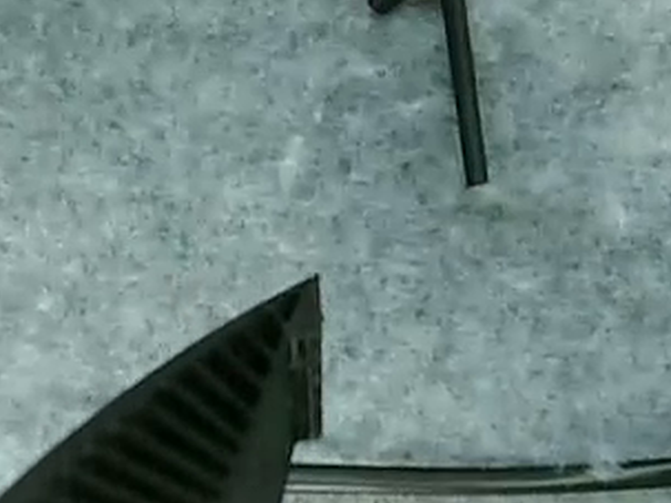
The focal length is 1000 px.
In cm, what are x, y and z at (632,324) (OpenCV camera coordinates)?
(5.4, 1.3, 18.2)

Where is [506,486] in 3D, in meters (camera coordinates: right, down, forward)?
(0.032, 0.044, 0.190)

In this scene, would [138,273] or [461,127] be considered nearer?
[461,127]

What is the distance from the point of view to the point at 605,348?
0.602 ft

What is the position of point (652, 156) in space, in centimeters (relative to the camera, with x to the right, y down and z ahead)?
(5.5, -1.6, 17.1)

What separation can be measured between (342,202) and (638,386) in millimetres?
64

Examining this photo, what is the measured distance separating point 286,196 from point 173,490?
8.7 cm

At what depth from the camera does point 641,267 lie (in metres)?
0.178

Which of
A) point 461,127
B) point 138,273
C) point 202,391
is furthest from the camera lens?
point 138,273

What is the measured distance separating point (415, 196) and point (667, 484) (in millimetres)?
71

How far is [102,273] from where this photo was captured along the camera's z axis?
18.7cm

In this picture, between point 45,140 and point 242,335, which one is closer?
point 242,335

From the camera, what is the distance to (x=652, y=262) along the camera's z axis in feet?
0.582

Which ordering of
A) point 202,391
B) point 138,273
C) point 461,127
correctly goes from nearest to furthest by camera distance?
point 202,391, point 461,127, point 138,273

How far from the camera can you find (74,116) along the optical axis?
0.178 meters

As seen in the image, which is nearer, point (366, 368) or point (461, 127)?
point (461, 127)

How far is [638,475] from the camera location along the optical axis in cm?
18.7

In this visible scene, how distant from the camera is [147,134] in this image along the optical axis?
0.582 feet

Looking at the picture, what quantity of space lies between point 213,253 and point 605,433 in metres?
0.080

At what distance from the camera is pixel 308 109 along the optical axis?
0.569 ft

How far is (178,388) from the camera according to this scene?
11.1 cm

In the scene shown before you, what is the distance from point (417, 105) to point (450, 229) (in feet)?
0.077

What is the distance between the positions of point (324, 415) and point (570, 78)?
78 millimetres
